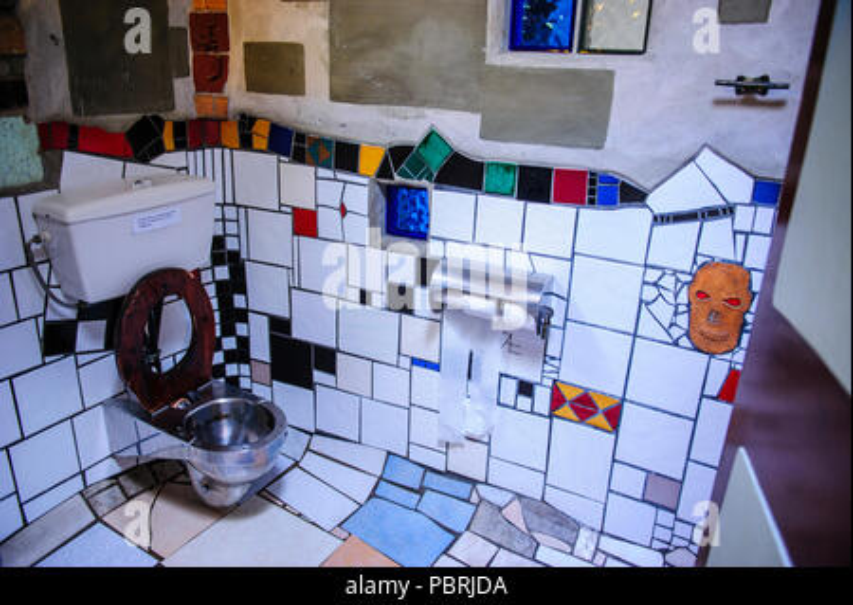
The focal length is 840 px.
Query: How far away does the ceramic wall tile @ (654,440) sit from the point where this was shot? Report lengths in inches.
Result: 77.6
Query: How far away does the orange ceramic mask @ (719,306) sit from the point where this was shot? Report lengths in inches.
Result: 72.0
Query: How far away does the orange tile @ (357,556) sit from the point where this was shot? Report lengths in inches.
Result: 79.3
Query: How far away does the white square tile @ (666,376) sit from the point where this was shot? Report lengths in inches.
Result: 75.6
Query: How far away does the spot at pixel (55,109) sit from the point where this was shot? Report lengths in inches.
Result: 74.5
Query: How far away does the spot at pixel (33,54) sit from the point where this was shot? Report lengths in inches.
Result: 72.1
